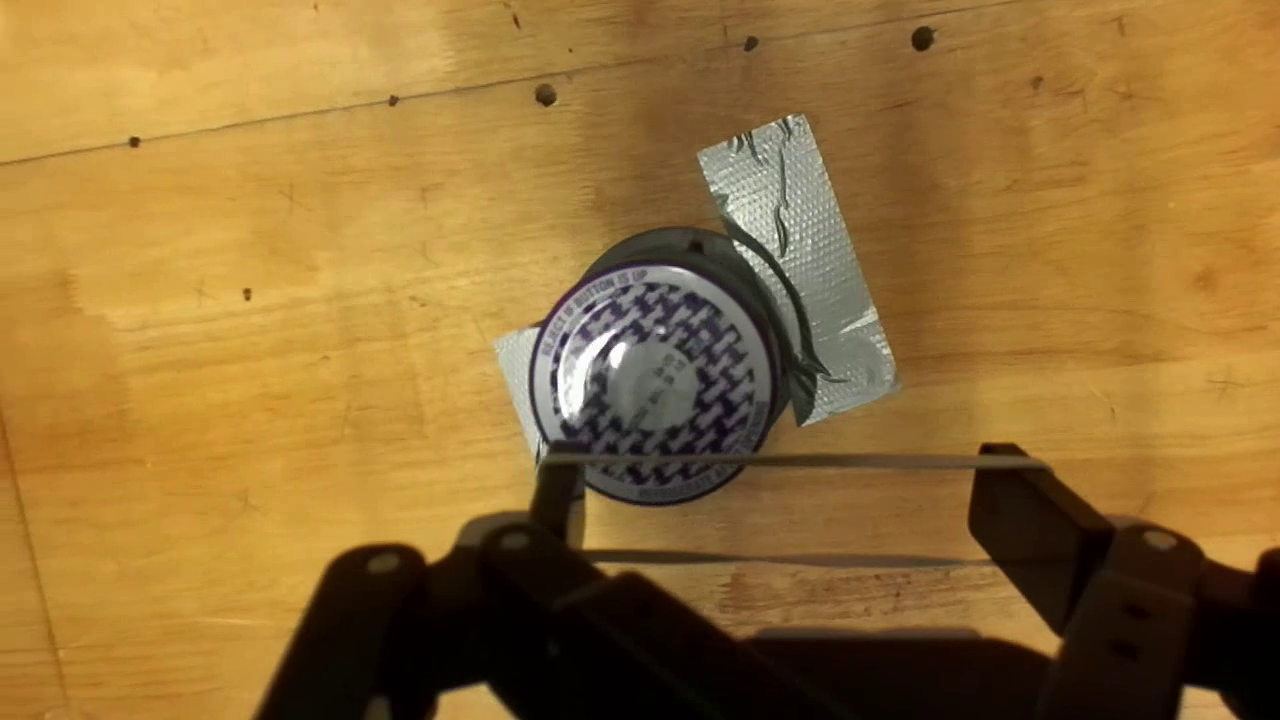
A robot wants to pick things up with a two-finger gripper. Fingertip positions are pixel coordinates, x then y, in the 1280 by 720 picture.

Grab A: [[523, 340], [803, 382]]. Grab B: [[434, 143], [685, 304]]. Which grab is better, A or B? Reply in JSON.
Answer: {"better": "A", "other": "finger_hits_object"}

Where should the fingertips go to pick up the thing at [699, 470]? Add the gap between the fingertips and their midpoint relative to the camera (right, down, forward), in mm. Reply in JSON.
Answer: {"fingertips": [[538, 287], [784, 458]], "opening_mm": 89, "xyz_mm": [5, 2, 218]}

